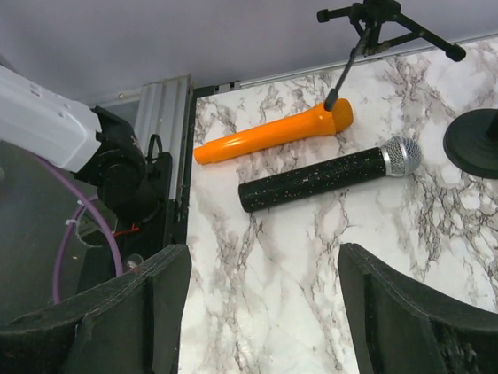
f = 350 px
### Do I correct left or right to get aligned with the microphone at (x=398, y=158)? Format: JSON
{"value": "right"}

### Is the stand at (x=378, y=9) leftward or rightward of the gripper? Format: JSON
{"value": "right"}

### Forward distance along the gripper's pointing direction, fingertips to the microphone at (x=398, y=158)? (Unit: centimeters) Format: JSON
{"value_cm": 23.1}

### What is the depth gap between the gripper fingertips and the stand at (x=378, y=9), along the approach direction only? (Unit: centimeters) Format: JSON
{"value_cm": 31.0}

